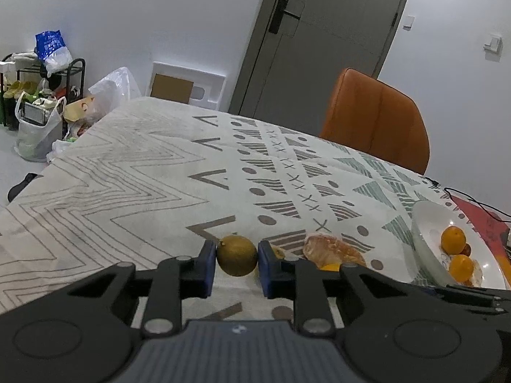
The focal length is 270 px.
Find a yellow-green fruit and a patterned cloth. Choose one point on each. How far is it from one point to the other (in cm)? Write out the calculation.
Yellow-green fruit: pixel (236, 250), depth ~ 13.2 cm
Patterned cloth: pixel (163, 177), depth ~ 27.3 cm
Gap across the image ~ 8.7 cm
Depth gap = 27.3 - 13.2 = 14.1 cm
Straight-line distance = sqrt(gap across the image**2 + depth gap**2) = sqrt(8.7**2 + 14.1**2) = 16.6 cm
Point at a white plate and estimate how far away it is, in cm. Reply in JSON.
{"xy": [431, 218], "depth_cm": 33.3}
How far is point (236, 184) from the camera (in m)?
0.297
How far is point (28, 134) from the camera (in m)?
1.176
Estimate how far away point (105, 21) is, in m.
1.304
